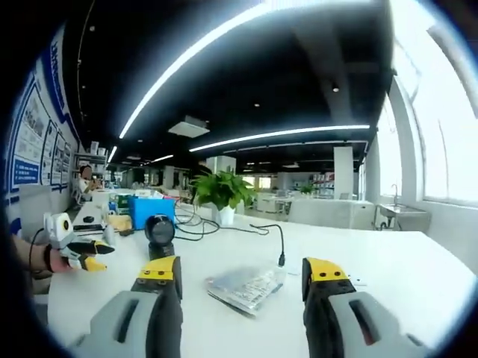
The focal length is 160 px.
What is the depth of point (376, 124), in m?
2.77
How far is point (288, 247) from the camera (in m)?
0.56
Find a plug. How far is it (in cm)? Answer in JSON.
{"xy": [281, 259], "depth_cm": 40.8}
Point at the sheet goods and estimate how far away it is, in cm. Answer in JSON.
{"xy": [245, 284], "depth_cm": 29.5}
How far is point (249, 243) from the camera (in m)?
0.60
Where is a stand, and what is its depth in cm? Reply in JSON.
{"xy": [159, 233], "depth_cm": 36.8}
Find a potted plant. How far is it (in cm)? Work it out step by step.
Pixel: (216, 195)
Edge pixels: (200, 175), (236, 206)
Span in pixels = sqrt((236 - 200)^2 + (206 - 175)^2) = 48 px
Real span: about 26.6 cm
Distance = focal length * real span / span in pixels = 160 * 26.6 / 48 = 88.7 cm
